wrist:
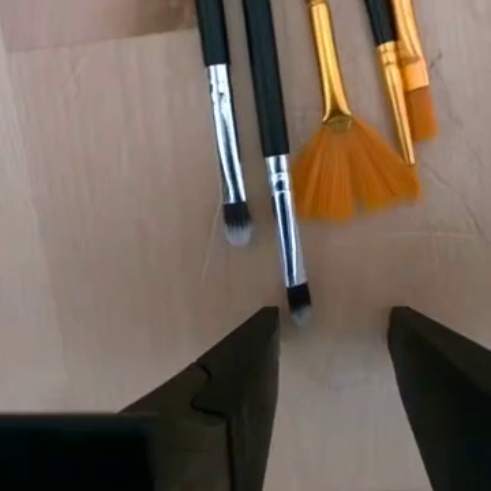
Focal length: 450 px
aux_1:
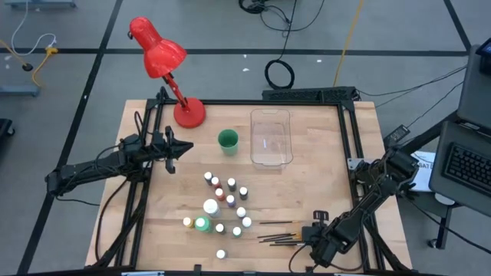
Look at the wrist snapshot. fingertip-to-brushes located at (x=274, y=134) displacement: Left by 0.6 in, up by 1.8 in, back by 0.0 in.
